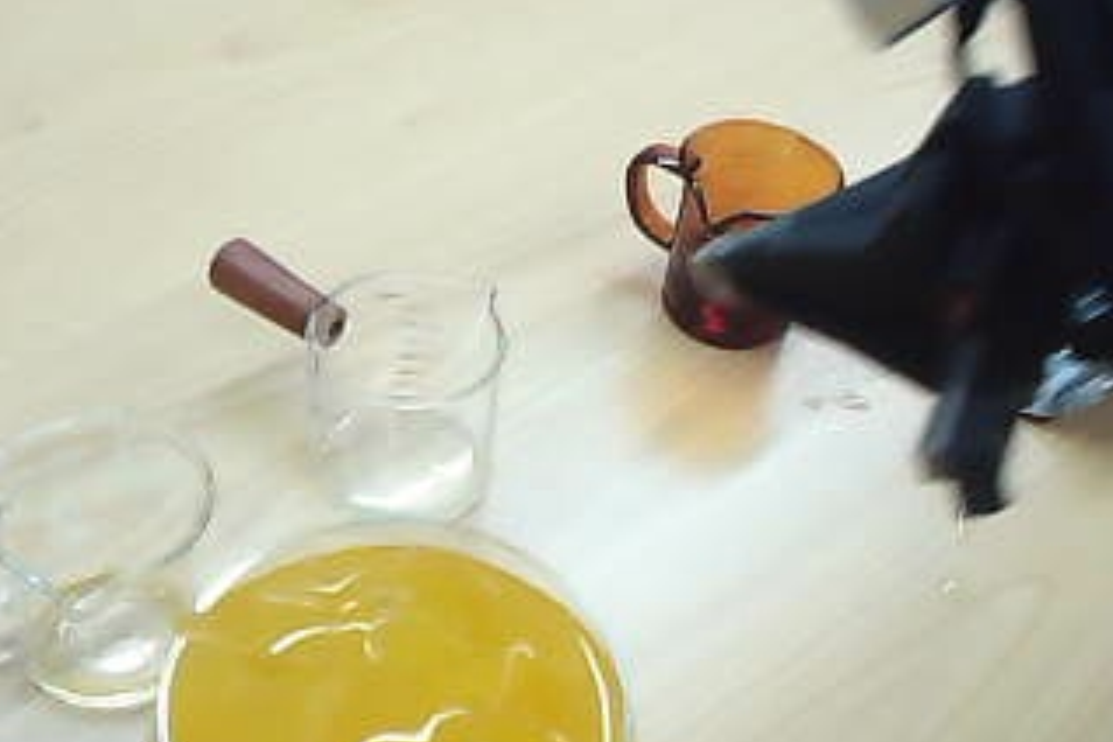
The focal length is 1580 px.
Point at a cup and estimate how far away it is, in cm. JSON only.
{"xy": [743, 173], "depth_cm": 57.5}
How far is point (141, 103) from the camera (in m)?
0.631
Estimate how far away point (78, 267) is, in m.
0.563
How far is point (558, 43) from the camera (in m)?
0.705
